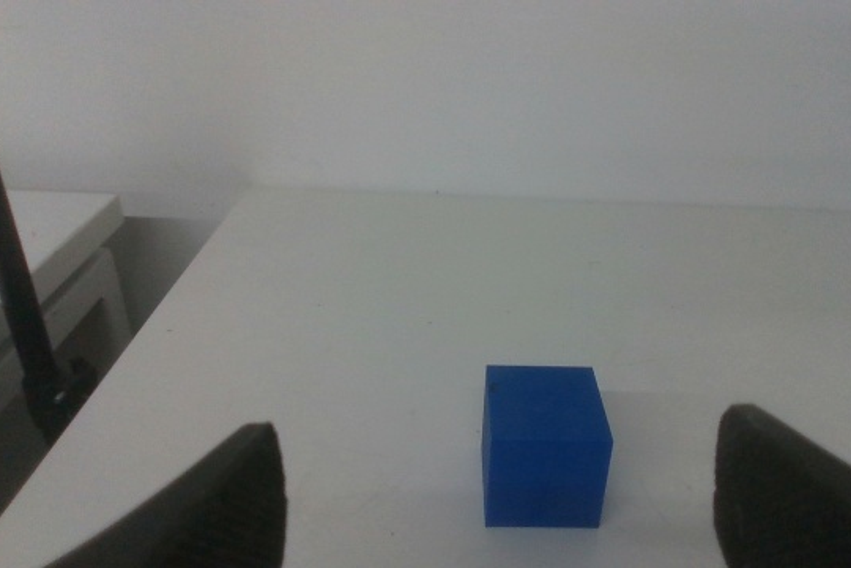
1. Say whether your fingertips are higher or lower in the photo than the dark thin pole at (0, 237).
lower
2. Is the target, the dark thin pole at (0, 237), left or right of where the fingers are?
left
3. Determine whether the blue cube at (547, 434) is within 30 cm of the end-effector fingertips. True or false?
true
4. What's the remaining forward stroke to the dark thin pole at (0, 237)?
11.9 in
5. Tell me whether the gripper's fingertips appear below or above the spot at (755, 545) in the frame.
above
